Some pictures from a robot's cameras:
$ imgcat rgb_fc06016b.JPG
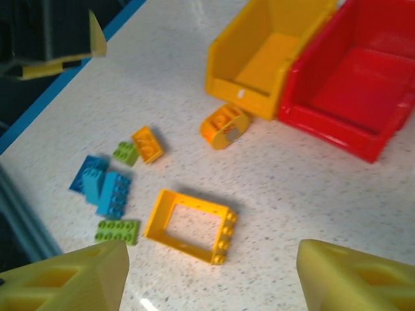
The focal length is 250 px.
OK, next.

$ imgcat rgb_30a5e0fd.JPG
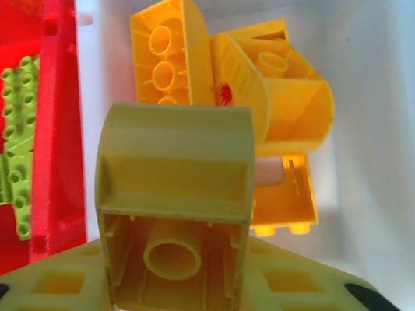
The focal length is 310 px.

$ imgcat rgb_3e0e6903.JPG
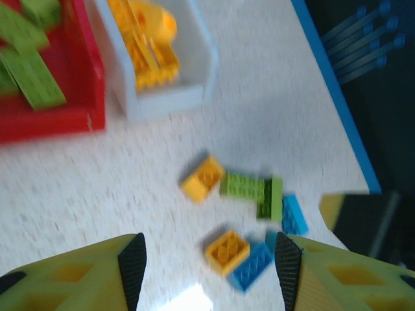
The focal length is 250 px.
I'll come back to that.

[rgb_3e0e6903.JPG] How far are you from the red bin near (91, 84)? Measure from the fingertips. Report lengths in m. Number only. 0.208
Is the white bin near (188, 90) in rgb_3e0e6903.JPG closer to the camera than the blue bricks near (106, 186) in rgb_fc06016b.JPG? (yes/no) yes
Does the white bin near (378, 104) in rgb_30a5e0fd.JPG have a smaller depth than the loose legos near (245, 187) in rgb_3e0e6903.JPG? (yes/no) yes
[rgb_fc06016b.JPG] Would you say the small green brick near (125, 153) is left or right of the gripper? left
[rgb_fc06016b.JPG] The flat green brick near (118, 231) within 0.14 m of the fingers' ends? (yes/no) no
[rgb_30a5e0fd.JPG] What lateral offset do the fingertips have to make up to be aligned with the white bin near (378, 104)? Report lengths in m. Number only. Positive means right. 0.073
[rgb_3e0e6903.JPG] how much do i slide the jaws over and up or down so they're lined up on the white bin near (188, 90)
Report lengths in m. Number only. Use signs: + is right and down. -0.029, -0.002
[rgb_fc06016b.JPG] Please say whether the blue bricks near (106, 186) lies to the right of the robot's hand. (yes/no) no
